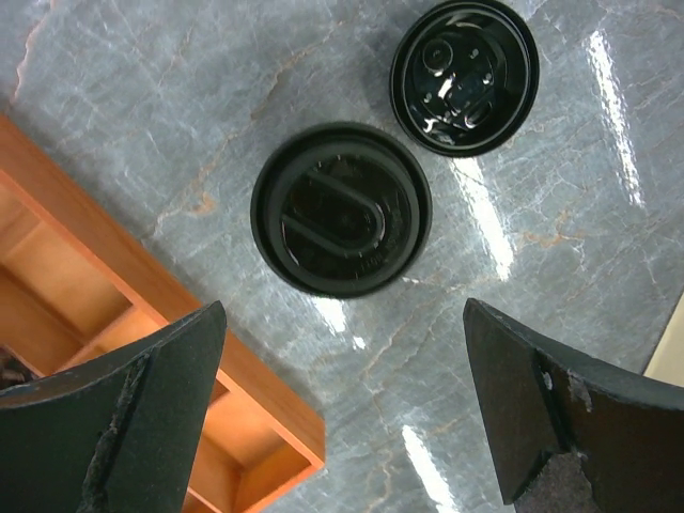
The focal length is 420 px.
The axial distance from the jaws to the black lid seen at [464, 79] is 0.172 m.
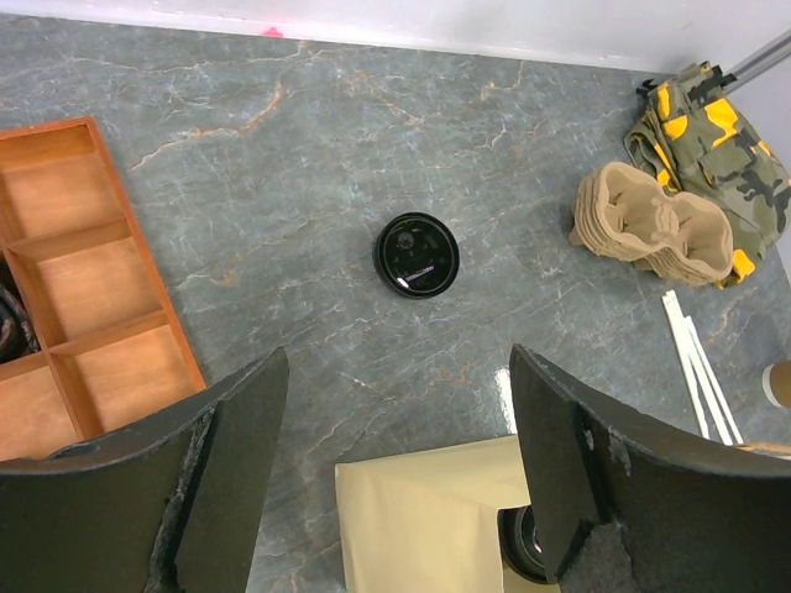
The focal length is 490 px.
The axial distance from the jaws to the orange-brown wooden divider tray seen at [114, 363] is 0.131 m.
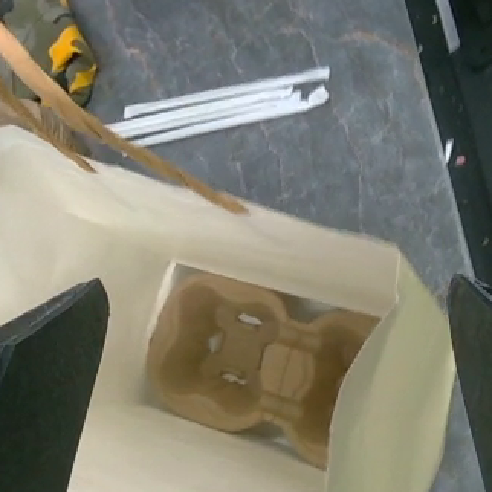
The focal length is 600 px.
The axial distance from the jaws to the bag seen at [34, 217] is 0.119 m.
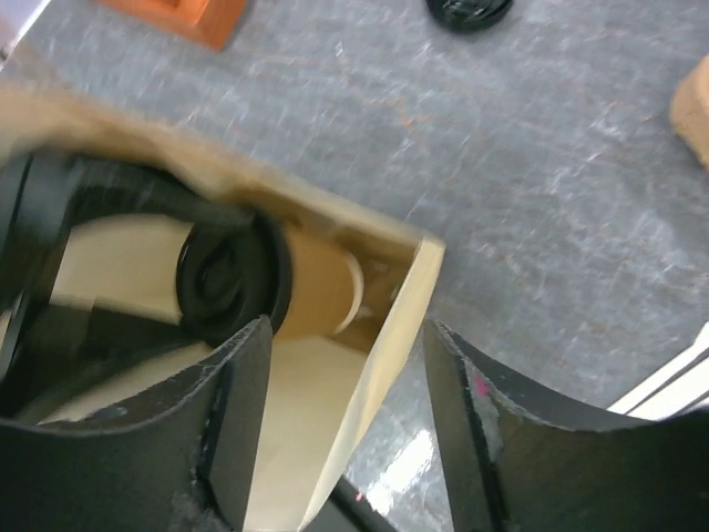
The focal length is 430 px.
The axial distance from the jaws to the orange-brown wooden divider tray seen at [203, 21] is 0.407 m.
